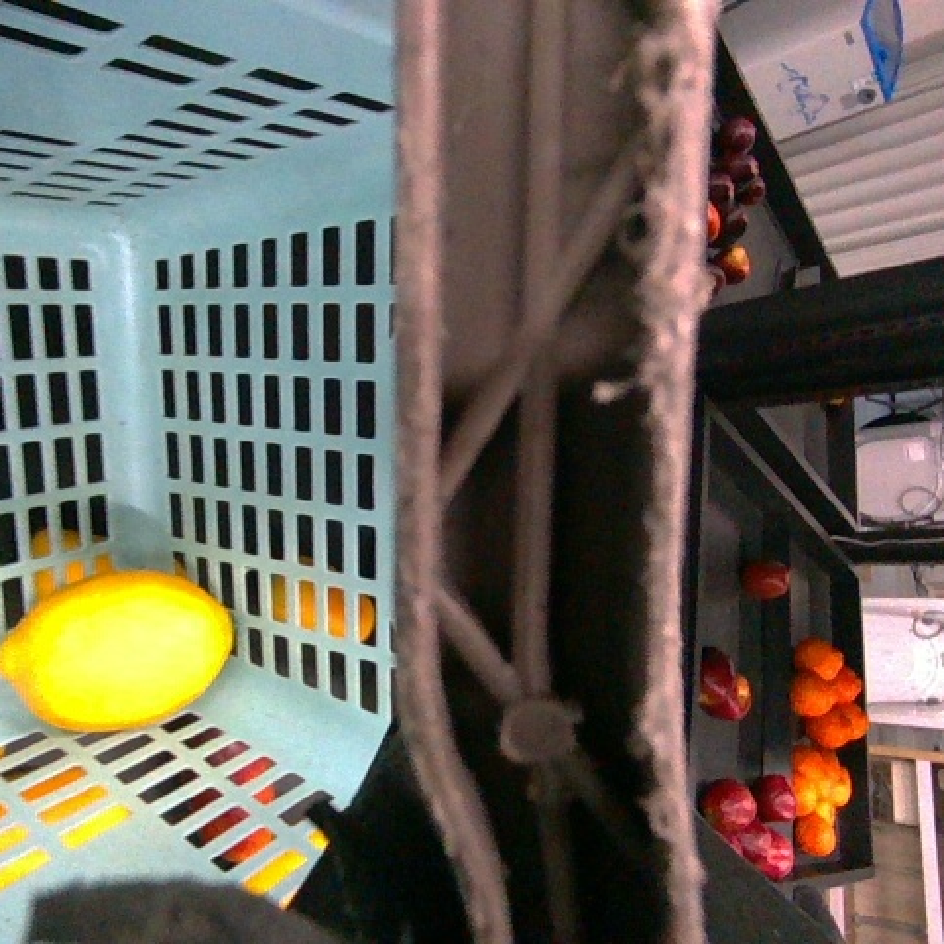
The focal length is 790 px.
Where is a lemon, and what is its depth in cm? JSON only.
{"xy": [113, 653], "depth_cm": 29.7}
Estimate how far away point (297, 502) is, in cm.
29.8
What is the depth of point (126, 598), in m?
0.305
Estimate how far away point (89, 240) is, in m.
0.314
